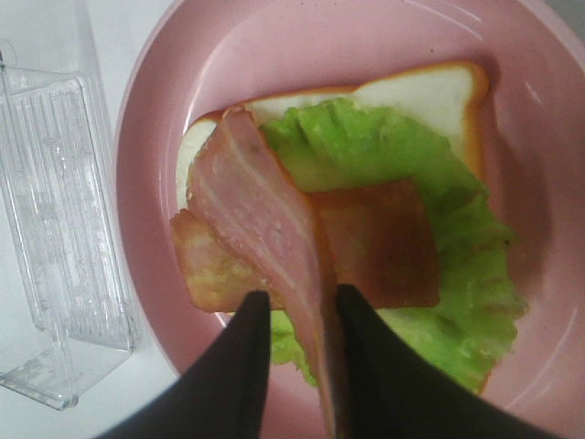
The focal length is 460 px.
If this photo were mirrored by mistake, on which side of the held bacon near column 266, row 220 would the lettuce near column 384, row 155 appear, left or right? Left.
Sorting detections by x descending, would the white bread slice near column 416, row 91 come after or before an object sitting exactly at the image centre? Before.
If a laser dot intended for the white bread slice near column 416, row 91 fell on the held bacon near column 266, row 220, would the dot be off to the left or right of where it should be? Left.
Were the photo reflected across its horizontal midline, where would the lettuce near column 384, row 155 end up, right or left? Right.
